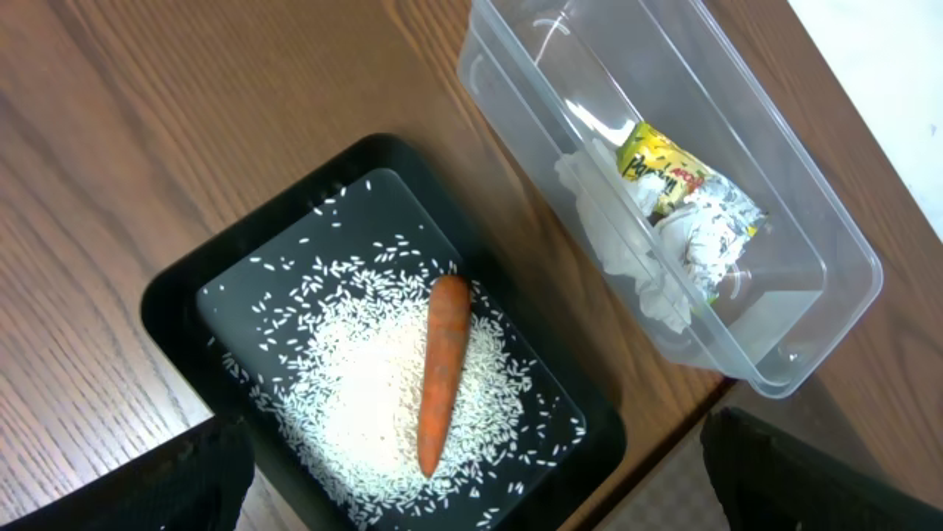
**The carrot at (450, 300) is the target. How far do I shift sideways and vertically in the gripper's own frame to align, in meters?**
left by 0.016 m; down by 0.085 m

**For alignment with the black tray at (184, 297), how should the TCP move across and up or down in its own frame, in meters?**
left by 0.181 m; down by 0.076 m

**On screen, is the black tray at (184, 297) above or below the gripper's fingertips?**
above

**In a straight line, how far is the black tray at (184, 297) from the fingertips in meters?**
around 0.272 m

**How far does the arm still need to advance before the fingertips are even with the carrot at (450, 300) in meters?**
around 0.201 m

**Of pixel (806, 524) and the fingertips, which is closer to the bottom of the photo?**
pixel (806, 524)

